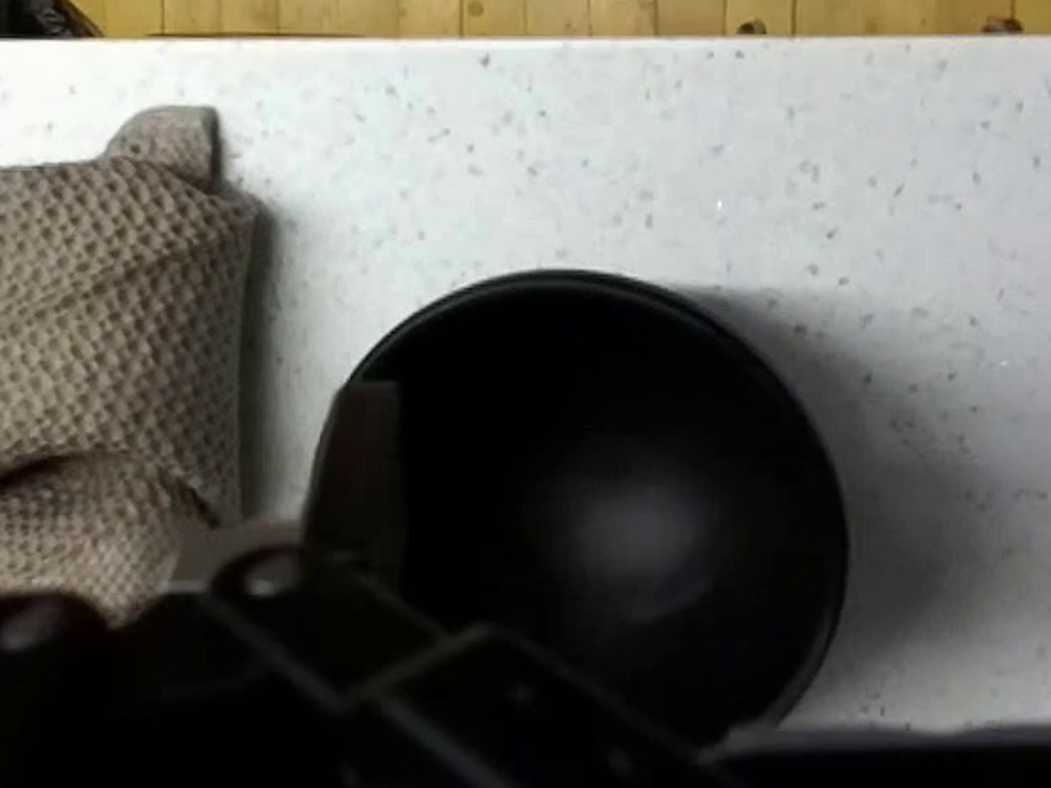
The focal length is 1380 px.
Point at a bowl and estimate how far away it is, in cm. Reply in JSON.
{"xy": [625, 502], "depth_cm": 36.0}
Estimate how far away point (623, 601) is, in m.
0.360
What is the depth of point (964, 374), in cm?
34.1
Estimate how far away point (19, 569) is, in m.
0.335
